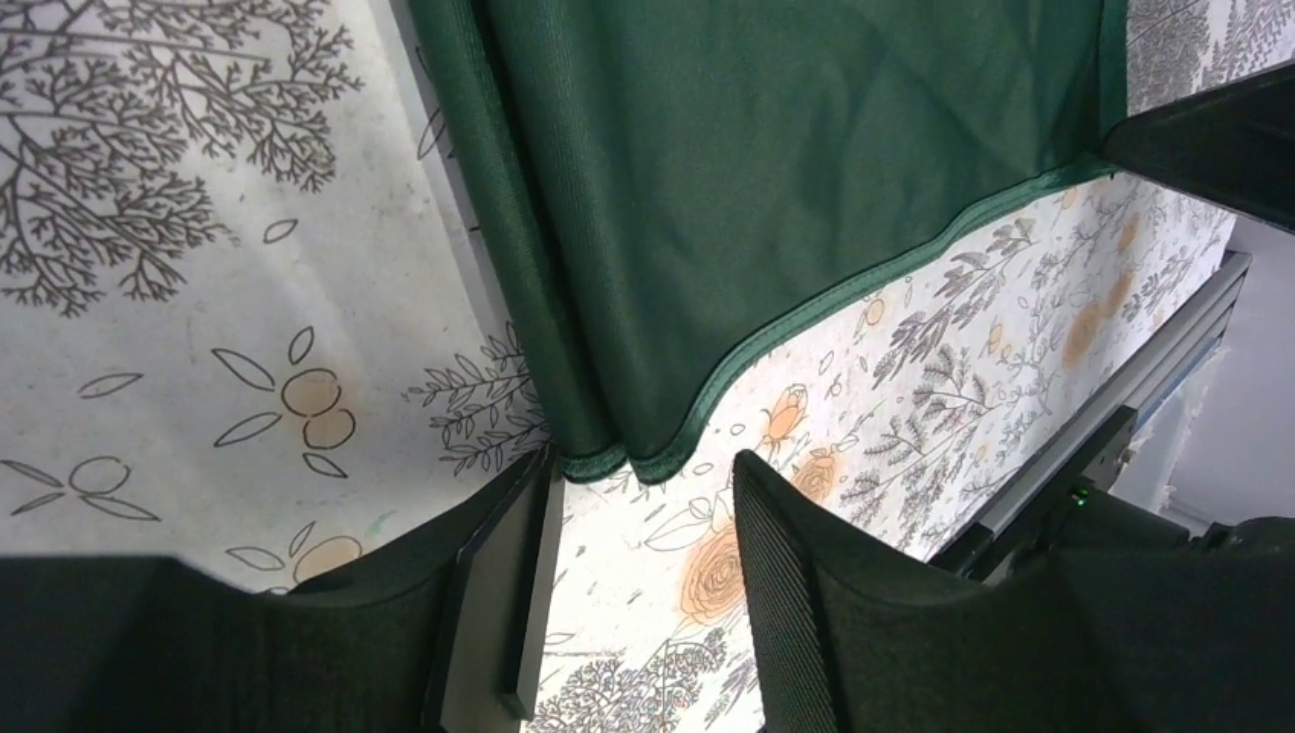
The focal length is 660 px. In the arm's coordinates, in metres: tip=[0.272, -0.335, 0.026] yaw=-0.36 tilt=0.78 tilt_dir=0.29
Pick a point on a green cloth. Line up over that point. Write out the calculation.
Green cloth: pixel (730, 156)
Going straight down, the gripper lands at: (638, 454)
Offset right in the image ~ 0.034 m
Offset up in the image ~ 0.062 m
Image right, in the arm's axes = (cos(yaw), sin(yaw)) = (cos(-0.36), sin(-0.36)) = (0.936, -0.352)
Image up, in the arm's axes = (-sin(yaw), cos(yaw)) = (0.352, 0.936)
Move = offset right * image right + offset up * image up = 0.034 * (0.936, -0.352) + 0.062 * (0.352, 0.936) = (0.054, 0.046) m
Target = tip + move = (0.272, -0.335) + (0.054, 0.046) = (0.326, -0.289) m
Distance to move = sqrt(0.054**2 + 0.046**2) = 0.071 m
Lined up to begin with (within 0.02 m)? 0.071 >= 0.02, so no
